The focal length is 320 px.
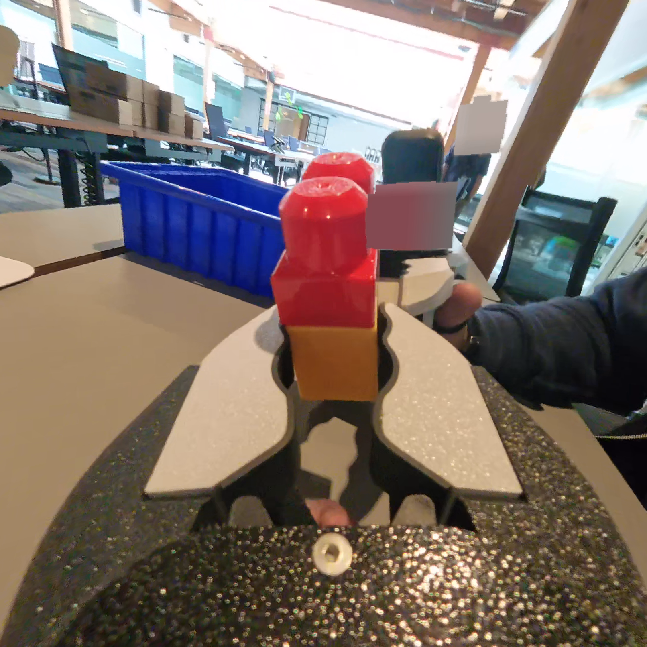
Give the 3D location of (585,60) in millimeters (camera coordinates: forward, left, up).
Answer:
(1292, -1054, 1053)

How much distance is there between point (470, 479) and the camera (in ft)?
0.201

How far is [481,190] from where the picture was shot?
9.607 feet

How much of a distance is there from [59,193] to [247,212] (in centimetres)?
378.1

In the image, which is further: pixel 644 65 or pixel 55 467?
pixel 644 65

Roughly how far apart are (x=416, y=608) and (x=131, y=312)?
1.117 feet

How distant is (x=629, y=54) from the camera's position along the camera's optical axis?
296.1 centimetres

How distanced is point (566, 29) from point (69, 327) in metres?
1.932

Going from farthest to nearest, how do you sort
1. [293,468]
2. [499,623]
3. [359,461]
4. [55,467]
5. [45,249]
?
[45,249] > [359,461] > [55,467] > [293,468] > [499,623]

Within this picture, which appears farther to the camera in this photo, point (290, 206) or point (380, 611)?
point (290, 206)

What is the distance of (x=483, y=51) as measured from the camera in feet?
15.575

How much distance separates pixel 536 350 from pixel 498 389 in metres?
0.295

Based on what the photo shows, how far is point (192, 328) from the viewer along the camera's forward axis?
0.318 metres

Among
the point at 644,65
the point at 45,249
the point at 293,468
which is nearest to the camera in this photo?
the point at 293,468

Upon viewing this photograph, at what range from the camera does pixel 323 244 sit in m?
0.094

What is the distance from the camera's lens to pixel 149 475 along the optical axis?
0.211 ft

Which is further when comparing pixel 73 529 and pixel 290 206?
pixel 290 206

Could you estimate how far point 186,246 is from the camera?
412 millimetres

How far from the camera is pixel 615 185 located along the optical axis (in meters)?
3.030

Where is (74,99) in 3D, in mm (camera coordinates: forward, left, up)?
(2099, 1513, 1363)

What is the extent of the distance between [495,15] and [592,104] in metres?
2.018

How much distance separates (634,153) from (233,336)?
14.482 ft

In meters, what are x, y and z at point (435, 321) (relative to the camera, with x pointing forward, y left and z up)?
(0.251, -0.089, 0.002)
